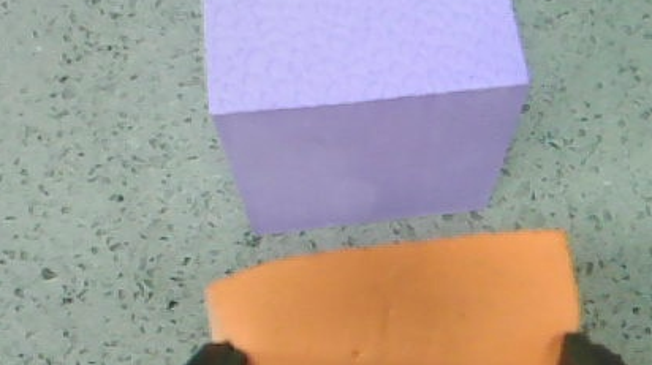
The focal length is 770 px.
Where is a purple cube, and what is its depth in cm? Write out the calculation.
Location: (367, 75)
Endpoints: (206, 54), (518, 36)
Size in the image = sqrt((518 - 206)**2 + (54 - 36)**2) = 313 px
Physical size ~ 6.0 cm
Depth = focal length * physical size / size in the image = 770 * 6.0 / 313 = 14.8 cm
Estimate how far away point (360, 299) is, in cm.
11.7
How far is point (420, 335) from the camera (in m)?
0.12
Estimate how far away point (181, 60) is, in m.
0.22
